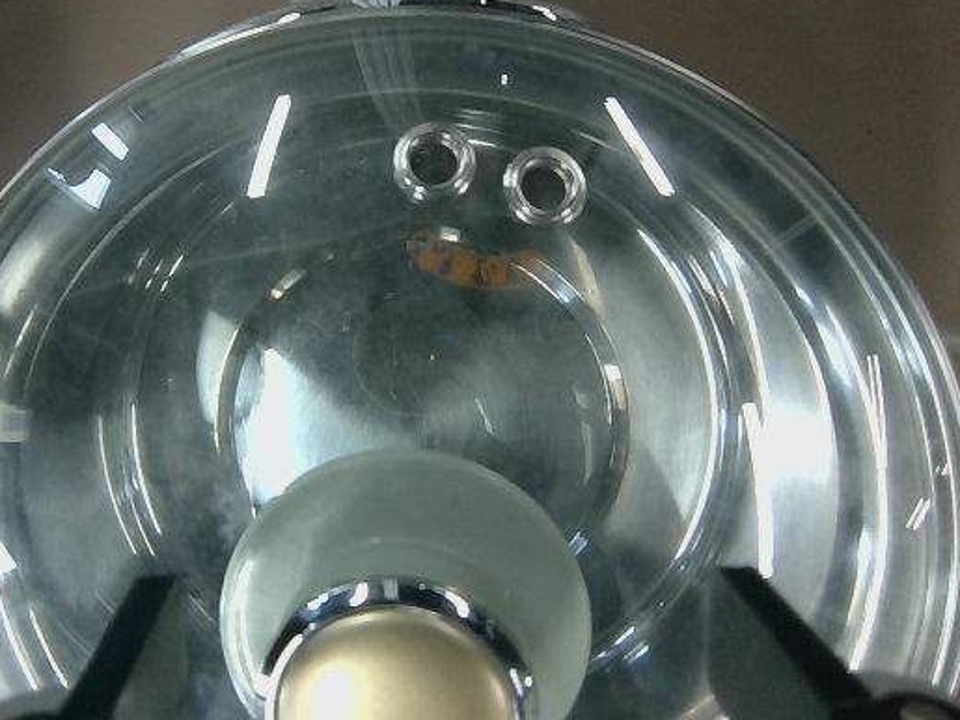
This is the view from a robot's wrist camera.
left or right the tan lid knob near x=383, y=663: Left.
